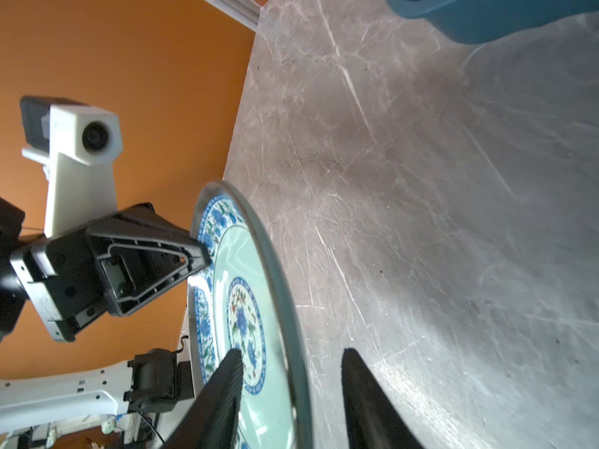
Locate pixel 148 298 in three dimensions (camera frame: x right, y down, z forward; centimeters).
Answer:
(-11.1, 5.0, 18.1)

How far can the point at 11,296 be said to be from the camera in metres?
0.208

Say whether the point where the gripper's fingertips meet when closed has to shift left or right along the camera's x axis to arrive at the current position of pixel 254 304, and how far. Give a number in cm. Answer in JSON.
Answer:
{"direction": "left", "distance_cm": 1.8}

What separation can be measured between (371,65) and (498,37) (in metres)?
0.125

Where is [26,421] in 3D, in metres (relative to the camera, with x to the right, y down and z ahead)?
(-0.376, 0.254, 0.340)

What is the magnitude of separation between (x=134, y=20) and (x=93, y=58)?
0.121 metres

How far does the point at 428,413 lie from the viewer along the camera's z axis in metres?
0.183

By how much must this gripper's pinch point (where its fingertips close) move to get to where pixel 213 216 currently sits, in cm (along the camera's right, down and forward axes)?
(-4.7, -5.2, 5.4)

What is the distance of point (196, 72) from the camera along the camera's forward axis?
24.57 inches

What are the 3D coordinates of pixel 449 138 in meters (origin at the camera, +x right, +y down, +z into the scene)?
(0.116, -0.063, 0.198)

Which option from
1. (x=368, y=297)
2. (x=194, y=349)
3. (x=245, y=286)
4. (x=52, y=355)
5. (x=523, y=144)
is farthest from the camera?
(x=52, y=355)

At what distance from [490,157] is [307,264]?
207 mm

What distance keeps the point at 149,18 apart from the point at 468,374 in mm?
797

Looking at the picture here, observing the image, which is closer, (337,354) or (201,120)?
(337,354)

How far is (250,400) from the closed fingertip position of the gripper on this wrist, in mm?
53

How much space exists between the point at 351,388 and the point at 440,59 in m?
0.244

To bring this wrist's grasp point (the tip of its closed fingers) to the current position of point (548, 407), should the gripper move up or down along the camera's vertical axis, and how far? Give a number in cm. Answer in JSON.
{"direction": "down", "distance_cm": 4.1}

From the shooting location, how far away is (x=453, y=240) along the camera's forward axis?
0.186 meters

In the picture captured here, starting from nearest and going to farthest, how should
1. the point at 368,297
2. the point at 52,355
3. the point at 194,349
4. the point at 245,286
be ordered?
1. the point at 245,286
2. the point at 194,349
3. the point at 368,297
4. the point at 52,355

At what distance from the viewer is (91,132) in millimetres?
163

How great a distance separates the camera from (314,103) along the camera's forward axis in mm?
359

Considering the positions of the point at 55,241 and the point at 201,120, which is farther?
the point at 201,120

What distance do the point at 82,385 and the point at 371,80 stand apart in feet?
1.863

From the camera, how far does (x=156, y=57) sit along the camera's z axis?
1.886 ft

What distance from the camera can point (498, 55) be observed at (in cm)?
17.9

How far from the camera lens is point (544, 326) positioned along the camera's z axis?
0.470 ft
